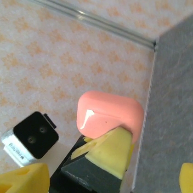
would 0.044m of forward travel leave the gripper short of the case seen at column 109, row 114 yes
